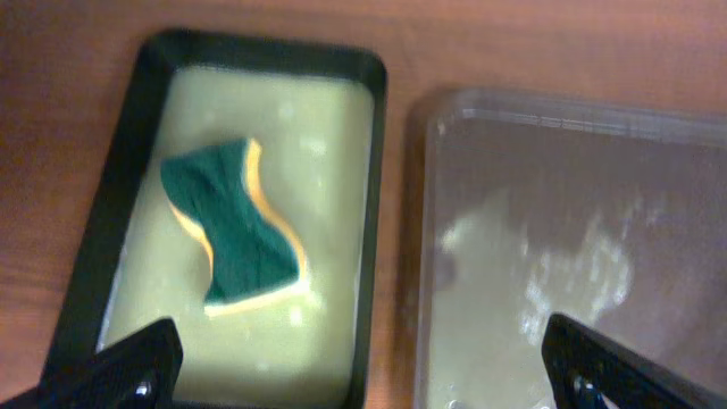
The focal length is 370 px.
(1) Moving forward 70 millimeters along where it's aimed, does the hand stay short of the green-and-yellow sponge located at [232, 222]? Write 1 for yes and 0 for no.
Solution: 1
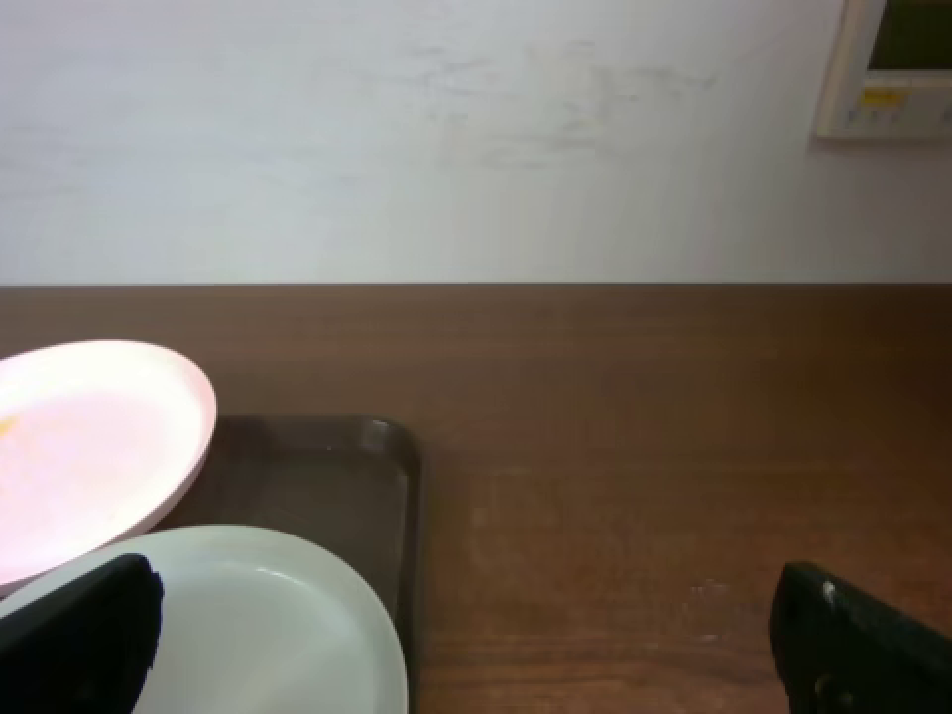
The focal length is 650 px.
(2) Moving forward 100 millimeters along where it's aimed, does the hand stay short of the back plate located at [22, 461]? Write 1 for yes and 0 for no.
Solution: 1
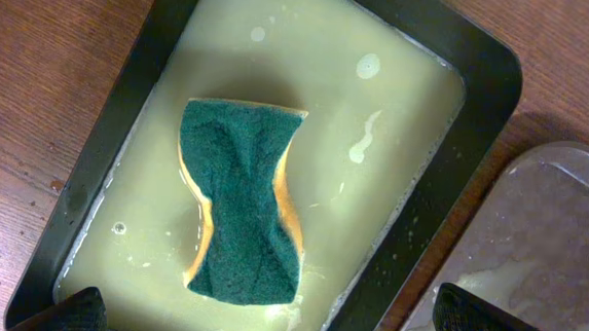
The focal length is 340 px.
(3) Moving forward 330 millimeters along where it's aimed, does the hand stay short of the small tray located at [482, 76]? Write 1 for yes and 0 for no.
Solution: 0
